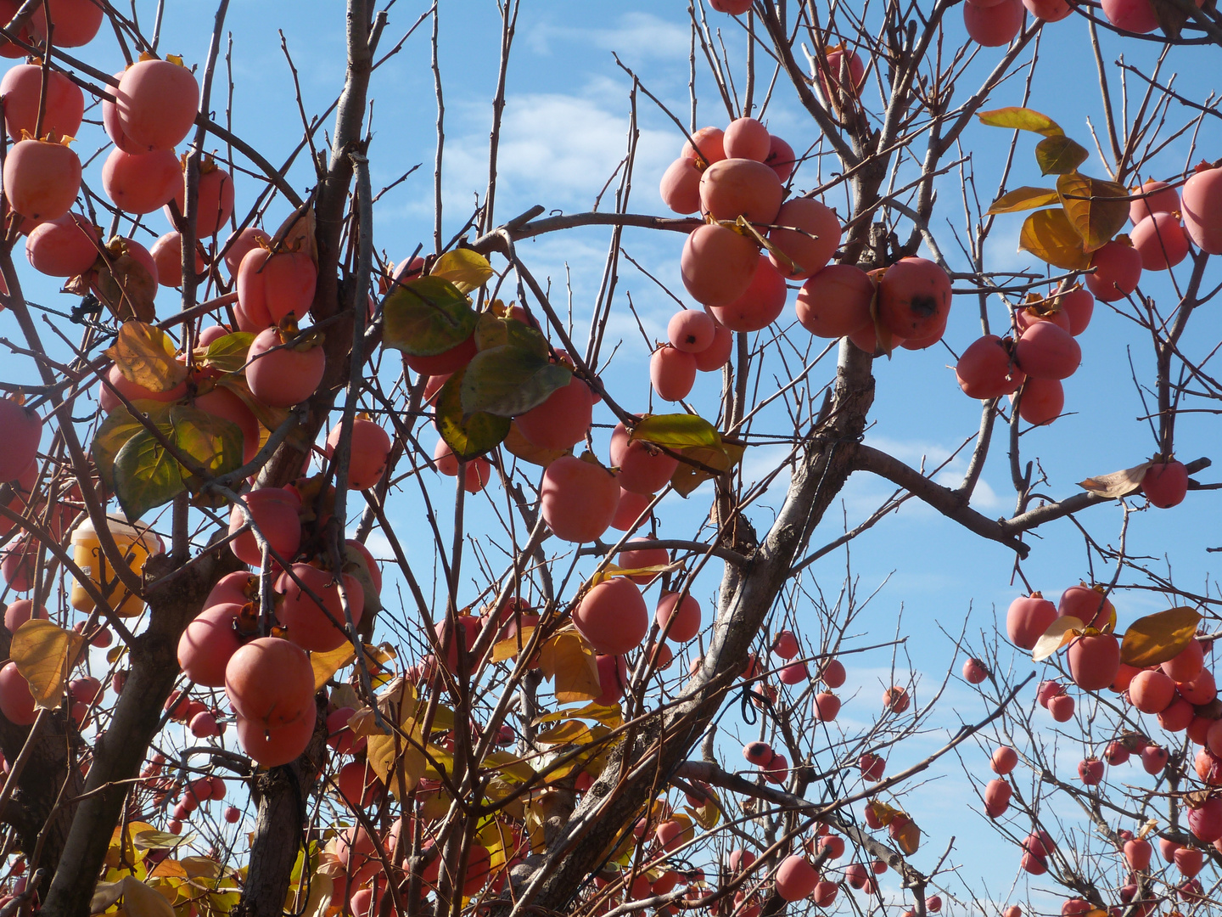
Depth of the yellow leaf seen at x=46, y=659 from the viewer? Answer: 97.2 cm.
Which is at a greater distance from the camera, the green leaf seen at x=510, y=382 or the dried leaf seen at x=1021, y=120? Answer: The dried leaf.
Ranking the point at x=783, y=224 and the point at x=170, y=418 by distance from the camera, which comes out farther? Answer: The point at x=783, y=224.
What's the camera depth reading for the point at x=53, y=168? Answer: 96.1 cm.
